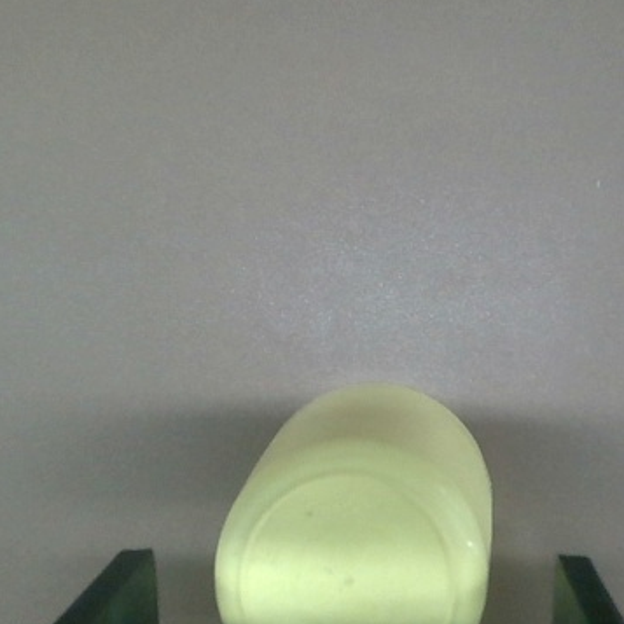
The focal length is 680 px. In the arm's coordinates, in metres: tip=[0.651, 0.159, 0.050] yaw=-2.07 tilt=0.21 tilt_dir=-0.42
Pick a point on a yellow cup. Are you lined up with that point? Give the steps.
Yellow cup: pixel (353, 558)
Going straight down, the gripper lands at: (361, 572)
Error right in the image ≈ 0.001 m
Error up in the image ≈ 0.011 m
Image right, in the arm's axes = (cos(yaw), sin(yaw)) = (cos(-2.07), sin(-2.07)) = (-0.479, -0.878)
Image up, in the arm's axes = (-sin(yaw), cos(yaw)) = (0.878, -0.479)
Move = error right × image right + error up × image up = 0.001 × (-0.479, -0.878) + 0.011 × (0.878, -0.479) = (0.009, -0.006) m
Goal = tip + move = (0.651, 0.159) + (0.009, -0.006) = (0.660, 0.153) m
Length of the move = √(0.009² + (-0.006)²) = 0.011 m
Lined up (within 0.02 m)? 0.011 < 0.02, so yes
